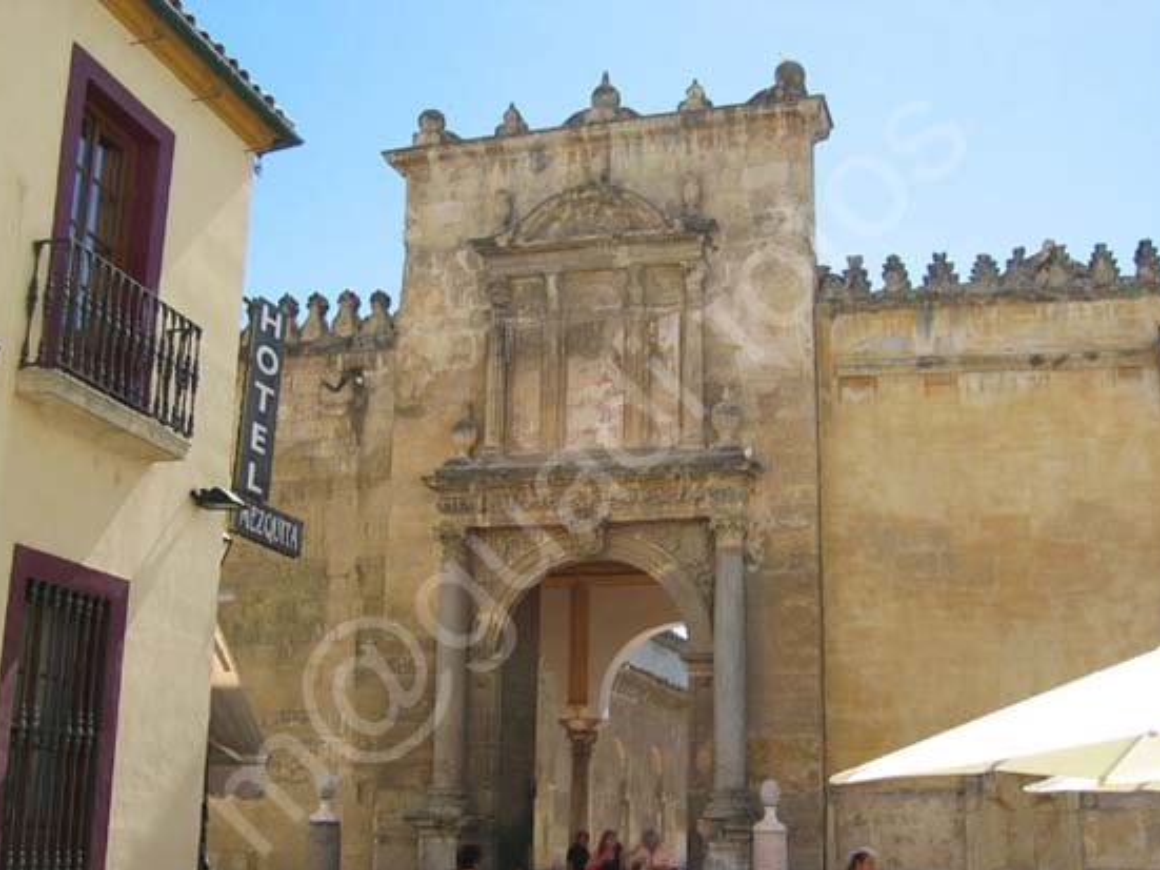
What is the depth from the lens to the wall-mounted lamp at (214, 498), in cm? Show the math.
Edges: (190, 497), (242, 499)
Actual size parallel to the image plane ≈ 33.7 cm
Size in the image = √((242 - 190)² + (499 - 497)²) = 52 px
Focal length ≈ 1540 px
Distance = focal length × actual size / size in the image = 1540 × 33.7 / 52 = 998.0 cm
